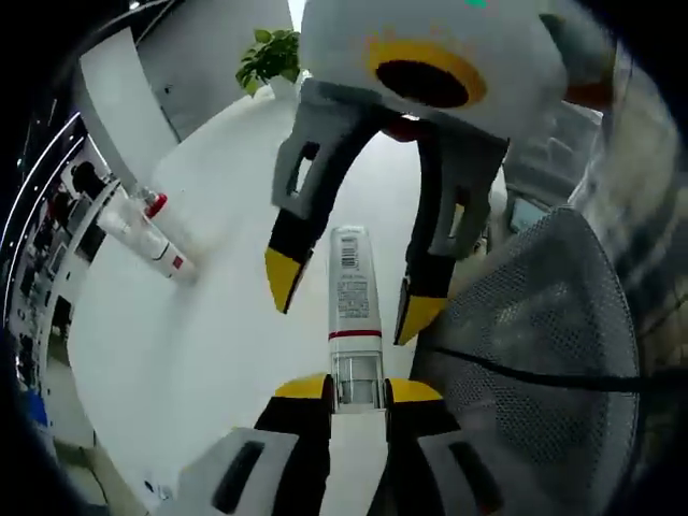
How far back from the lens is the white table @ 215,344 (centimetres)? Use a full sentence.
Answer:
Along the camera's viewing axis, the white table @ 215,344 is 23.7 cm out.
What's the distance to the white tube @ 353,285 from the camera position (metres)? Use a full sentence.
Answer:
Along the camera's viewing axis, the white tube @ 353,285 is 0.123 m out.
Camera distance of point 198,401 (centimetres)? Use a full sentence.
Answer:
In camera coordinates, point 198,401 has a depth of 20.0 cm.
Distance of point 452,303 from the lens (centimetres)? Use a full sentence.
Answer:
Point 452,303 has a depth from the camera of 19.8 cm.
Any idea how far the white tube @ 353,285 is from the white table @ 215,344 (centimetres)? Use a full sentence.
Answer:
The distance from the white tube @ 353,285 to the white table @ 215,344 is 22.5 cm.
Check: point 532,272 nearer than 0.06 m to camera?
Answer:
No
